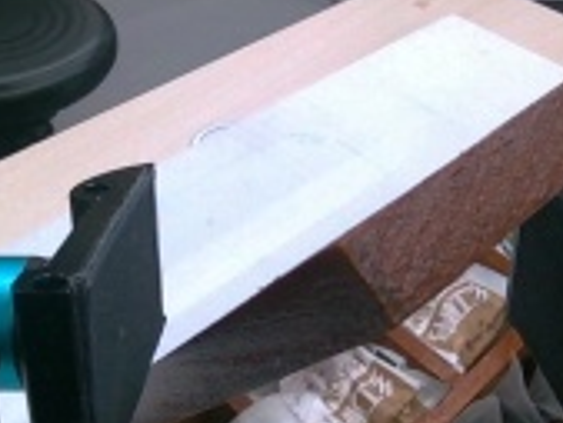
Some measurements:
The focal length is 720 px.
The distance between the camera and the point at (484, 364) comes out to ten inches.
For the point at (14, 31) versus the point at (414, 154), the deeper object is the point at (14, 31).
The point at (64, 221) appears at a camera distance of fifteen inches.
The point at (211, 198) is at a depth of fifteen inches.
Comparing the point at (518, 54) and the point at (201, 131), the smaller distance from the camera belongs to the point at (201, 131).
